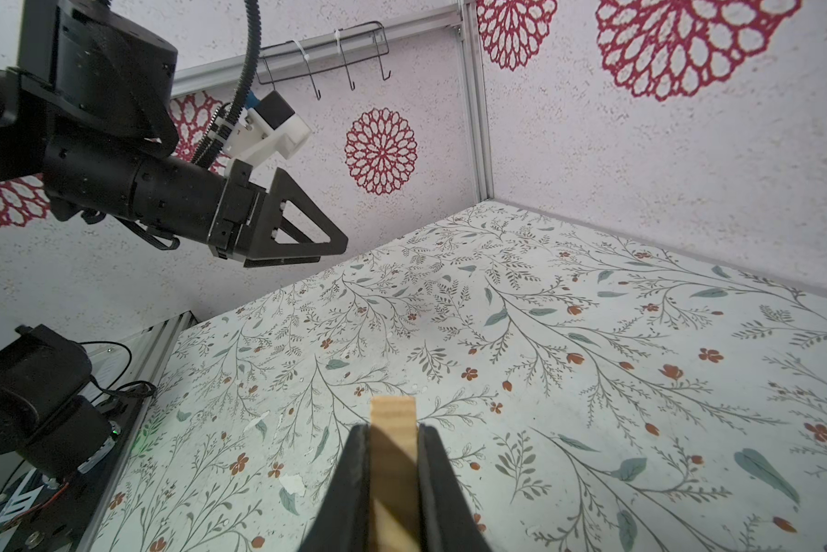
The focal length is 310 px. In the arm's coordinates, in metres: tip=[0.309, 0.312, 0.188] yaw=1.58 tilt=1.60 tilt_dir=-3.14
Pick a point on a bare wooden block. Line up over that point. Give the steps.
Bare wooden block: pixel (394, 410)
Going straight down, the gripper lands at: (391, 444)
Offset right in the image ≈ 0.003 m
Offset up in the image ≈ 0.002 m
Image right, in the arm's axes = (cos(yaw), sin(yaw)) = (cos(1.58), sin(1.58)) = (-0.009, 1.000)
Image up, in the arm's axes = (-sin(yaw), cos(yaw)) = (-1.000, -0.009)
Move = offset right * image right + offset up * image up = 0.003 * (-0.009, 1.000) + 0.002 * (-1.000, -0.009) = (-0.002, 0.003) m
Goal = tip + move = (0.309, 0.312) + (-0.002, 0.003) = (0.307, 0.315) m
Length of the move = sqrt((-0.002)^2 + 0.003^2) = 0.004 m
Lined up to begin with (within 0.02 m)? 0.004 < 0.02, so yes
